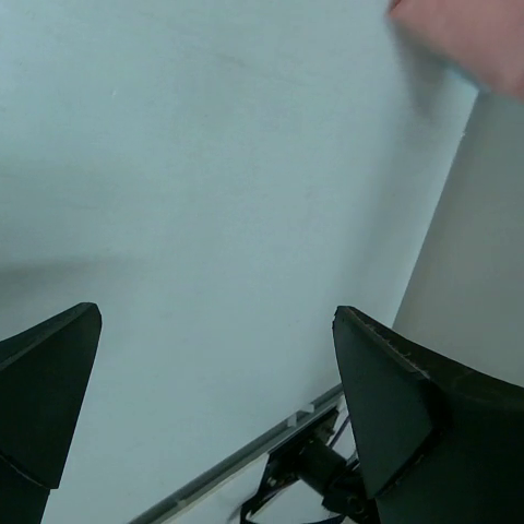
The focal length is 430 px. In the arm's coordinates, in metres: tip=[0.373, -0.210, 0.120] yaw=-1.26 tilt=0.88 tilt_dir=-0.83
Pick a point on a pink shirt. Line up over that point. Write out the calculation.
Pink shirt: at (500, 38)
Going straight down, the gripper lands at: (54, 219)
Error right in the image ≈ 0.377 m
Error up in the image ≈ 0.064 m
Image right, in the arm's axes = (cos(yaw), sin(yaw)) = (cos(-1.26), sin(-1.26)) = (0.306, -0.952)
Image up, in the arm's axes = (-sin(yaw), cos(yaw)) = (0.952, 0.306)
Move = error right × image right + error up × image up = 0.377 × (0.306, -0.952) + 0.064 × (0.952, 0.306) = (0.176, -0.339) m
New position = tip + move = (0.373, -0.210) + (0.176, -0.339) = (0.549, -0.549) m
Distance to move = √(0.176² + (-0.339)²) = 0.382 m
Lined up before the move (within 0.02 m)? 0.382 ≥ 0.02, so no
